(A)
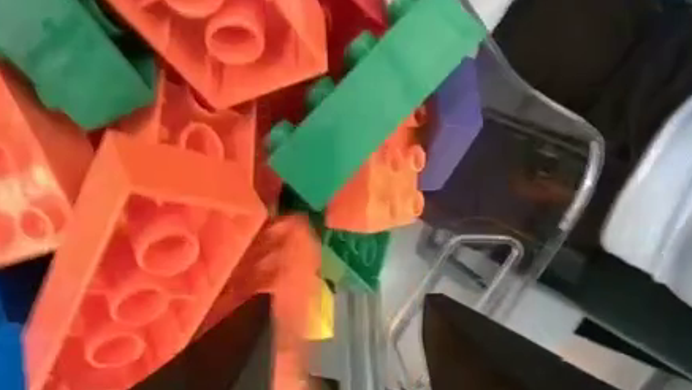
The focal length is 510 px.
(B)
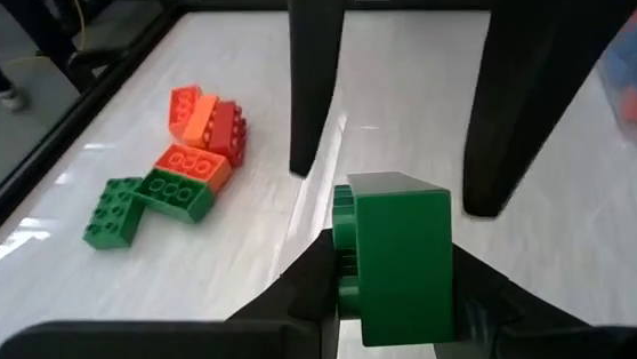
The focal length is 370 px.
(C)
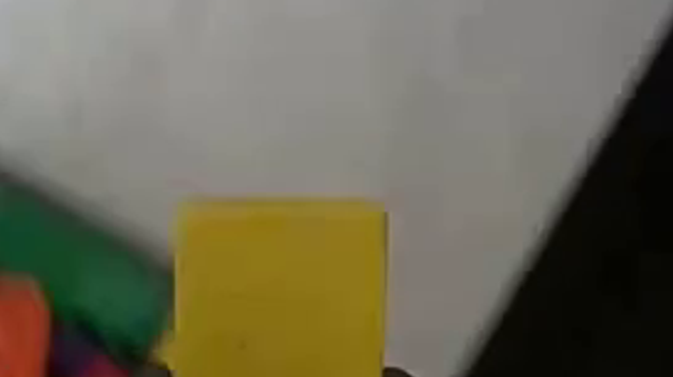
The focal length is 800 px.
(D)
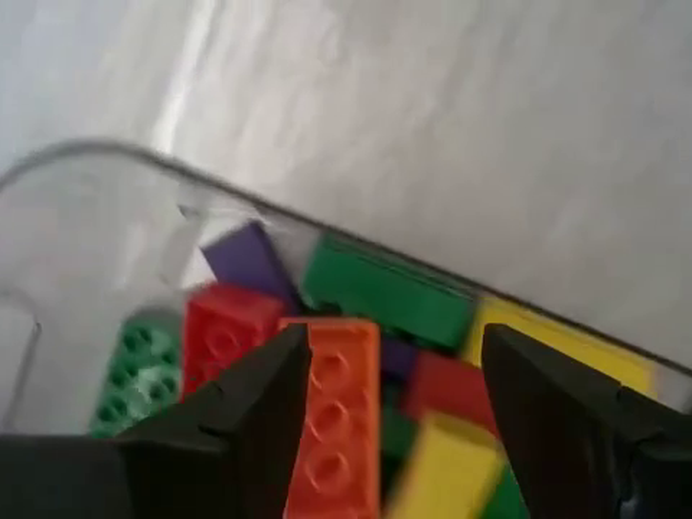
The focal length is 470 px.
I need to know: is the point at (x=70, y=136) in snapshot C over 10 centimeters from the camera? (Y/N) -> Y
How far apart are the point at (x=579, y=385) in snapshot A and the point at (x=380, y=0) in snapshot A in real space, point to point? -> Around 11.3 centimeters
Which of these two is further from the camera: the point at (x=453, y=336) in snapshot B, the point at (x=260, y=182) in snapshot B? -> The point at (x=260, y=182) in snapshot B
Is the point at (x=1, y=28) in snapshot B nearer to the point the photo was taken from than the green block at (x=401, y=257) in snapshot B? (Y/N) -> N
